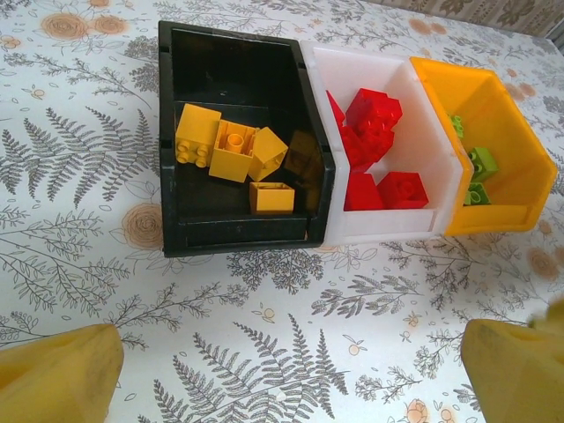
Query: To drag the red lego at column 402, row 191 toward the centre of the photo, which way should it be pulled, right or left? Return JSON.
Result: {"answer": "left"}
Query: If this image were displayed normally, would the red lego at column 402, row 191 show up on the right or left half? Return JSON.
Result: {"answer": "right"}
